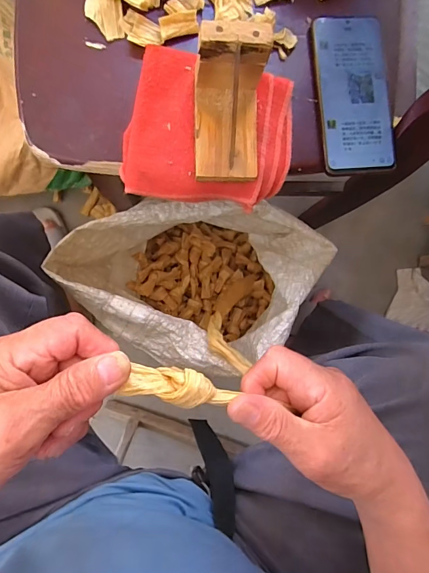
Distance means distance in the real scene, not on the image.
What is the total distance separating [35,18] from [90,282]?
1.080 feet

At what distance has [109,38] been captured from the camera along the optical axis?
37.3 centimetres

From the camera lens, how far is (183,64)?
0.376 metres

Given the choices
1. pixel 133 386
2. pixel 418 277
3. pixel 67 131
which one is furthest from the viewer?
pixel 418 277

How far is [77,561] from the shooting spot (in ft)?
0.882

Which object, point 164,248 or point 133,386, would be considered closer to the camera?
point 133,386

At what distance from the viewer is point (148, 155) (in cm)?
36.8

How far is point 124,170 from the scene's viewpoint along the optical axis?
36.2cm

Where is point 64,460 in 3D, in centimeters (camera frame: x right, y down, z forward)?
(-16.2, 18.8, 40.1)

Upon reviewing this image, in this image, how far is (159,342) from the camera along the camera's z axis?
50.8 cm

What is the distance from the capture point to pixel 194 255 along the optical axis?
2.229ft

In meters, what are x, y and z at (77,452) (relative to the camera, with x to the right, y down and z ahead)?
(-0.152, 0.185, 0.414)

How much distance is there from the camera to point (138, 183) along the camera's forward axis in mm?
365

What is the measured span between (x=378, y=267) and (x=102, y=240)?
60.7 cm

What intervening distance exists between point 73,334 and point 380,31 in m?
0.438

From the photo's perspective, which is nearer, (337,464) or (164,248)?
(337,464)

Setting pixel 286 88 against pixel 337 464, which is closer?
pixel 337 464

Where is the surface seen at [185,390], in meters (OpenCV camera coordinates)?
(-0.017, 0.060, 0.215)

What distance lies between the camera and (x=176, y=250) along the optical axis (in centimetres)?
67.4

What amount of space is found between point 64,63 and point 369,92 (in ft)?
1.025

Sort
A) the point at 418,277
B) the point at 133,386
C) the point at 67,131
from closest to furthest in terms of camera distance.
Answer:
the point at 133,386 → the point at 67,131 → the point at 418,277

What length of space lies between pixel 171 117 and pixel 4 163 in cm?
39.3

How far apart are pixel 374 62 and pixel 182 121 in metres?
0.213
